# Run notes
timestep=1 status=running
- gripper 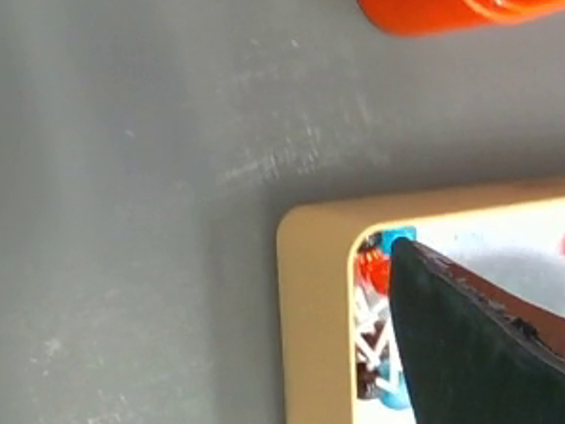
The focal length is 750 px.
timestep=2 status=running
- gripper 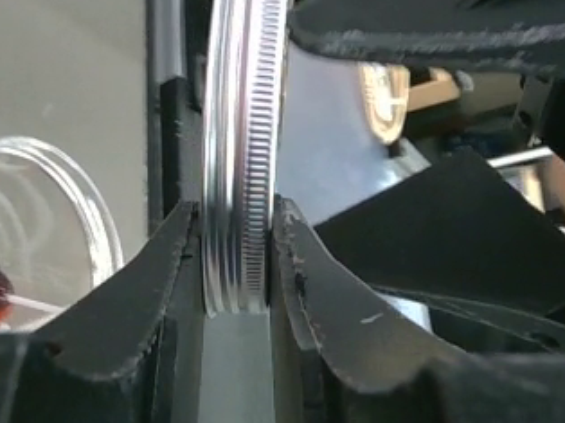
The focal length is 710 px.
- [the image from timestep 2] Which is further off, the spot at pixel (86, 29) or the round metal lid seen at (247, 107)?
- It would be the spot at pixel (86, 29).
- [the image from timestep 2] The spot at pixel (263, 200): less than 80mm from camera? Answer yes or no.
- No.
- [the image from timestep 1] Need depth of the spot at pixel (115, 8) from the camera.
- The camera is 231mm from the spot at pixel (115, 8).
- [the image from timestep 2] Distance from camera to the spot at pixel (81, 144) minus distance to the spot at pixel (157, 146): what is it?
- Estimated -79mm.
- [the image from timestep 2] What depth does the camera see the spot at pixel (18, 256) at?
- That's 338mm.
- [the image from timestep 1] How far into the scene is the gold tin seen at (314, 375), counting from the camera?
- About 248mm from the camera.
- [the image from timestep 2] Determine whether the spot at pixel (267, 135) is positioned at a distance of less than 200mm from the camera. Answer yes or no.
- Yes.
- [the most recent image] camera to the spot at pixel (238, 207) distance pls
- Close to 121mm.
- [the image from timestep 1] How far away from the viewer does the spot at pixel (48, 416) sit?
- 239mm.
